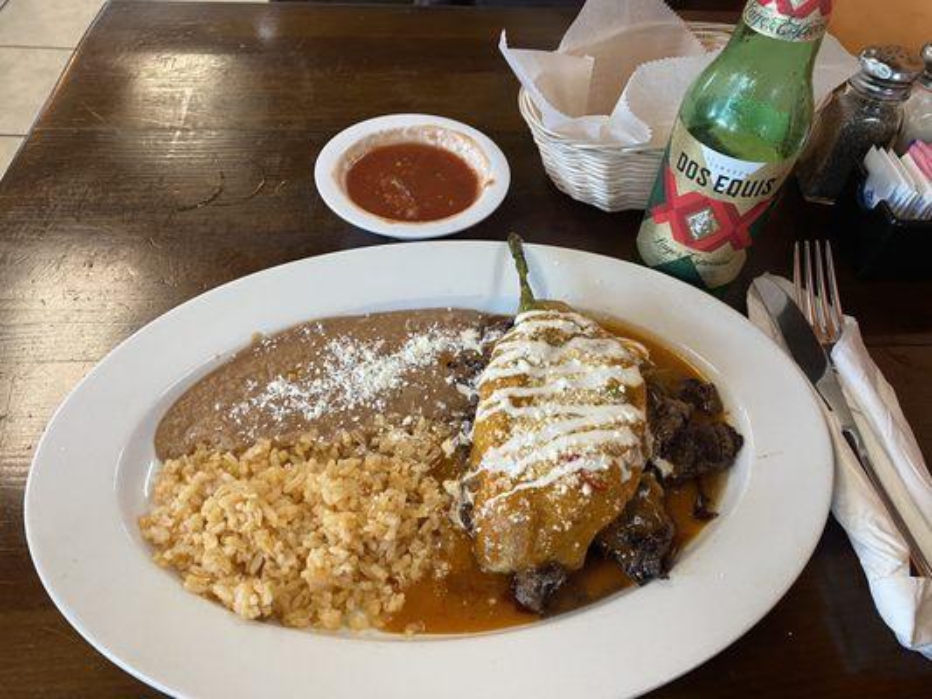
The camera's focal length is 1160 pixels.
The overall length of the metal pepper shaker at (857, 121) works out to 0.097 m.
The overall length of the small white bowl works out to 0.109 m.
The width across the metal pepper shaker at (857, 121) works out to 0.041 m.
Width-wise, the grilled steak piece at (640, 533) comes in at 0.032 m.
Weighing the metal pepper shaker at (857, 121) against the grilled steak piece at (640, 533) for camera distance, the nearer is the grilled steak piece.
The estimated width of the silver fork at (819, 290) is 0.022 m.
